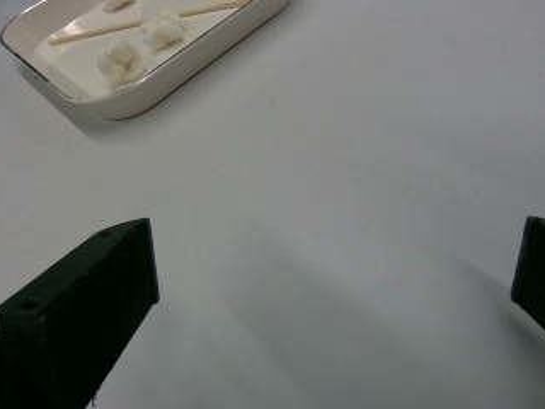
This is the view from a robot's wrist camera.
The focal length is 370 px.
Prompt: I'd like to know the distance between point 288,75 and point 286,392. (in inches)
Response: They're about 5 inches apart.

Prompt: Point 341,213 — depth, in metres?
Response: The camera is 0.13 metres from point 341,213.

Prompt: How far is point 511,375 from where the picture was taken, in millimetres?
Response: That's 89 millimetres.

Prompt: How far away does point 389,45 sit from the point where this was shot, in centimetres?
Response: Depth: 18 centimetres.

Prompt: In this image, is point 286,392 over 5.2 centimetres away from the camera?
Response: Yes

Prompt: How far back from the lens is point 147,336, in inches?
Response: 5 inches from the camera.

